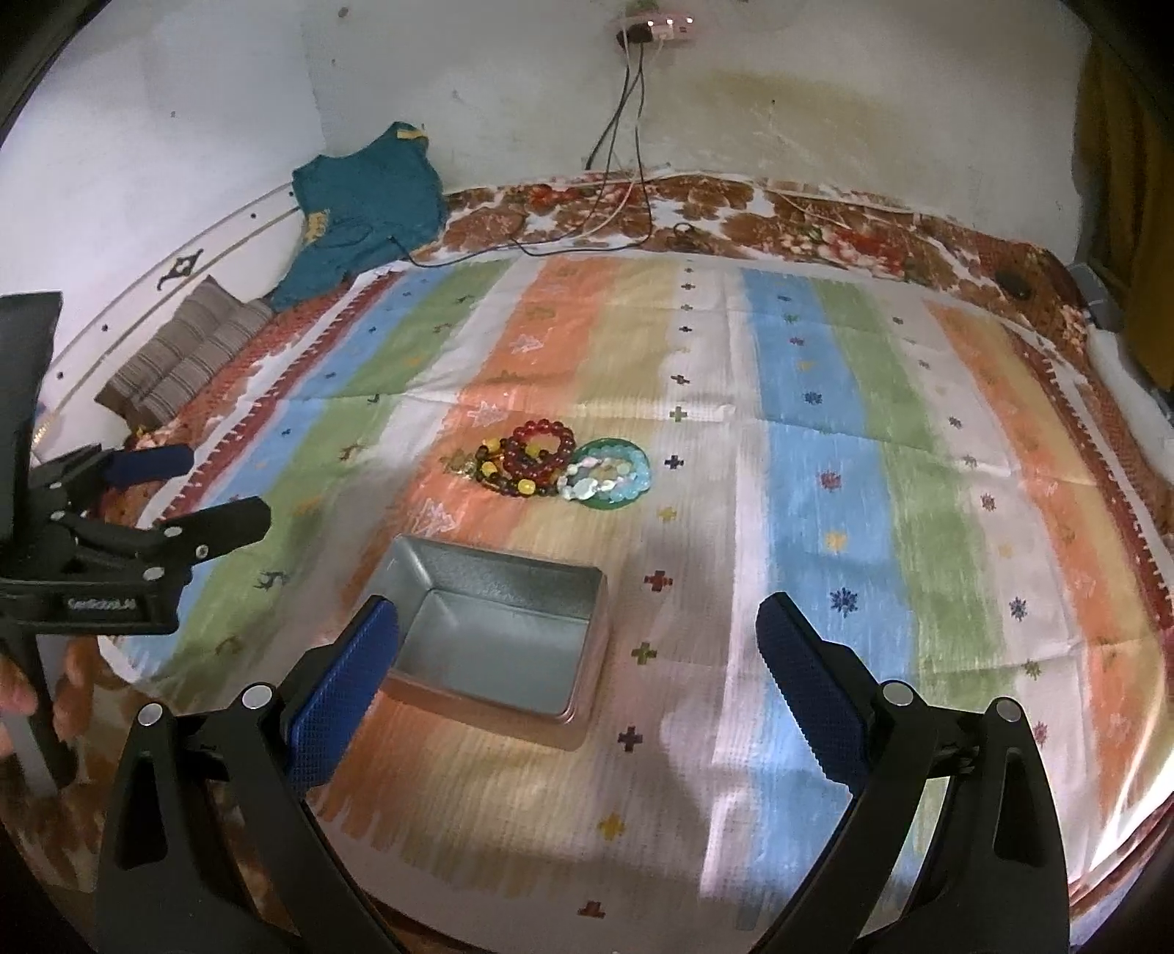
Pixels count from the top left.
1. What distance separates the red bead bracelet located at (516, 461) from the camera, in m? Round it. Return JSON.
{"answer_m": 0.40}
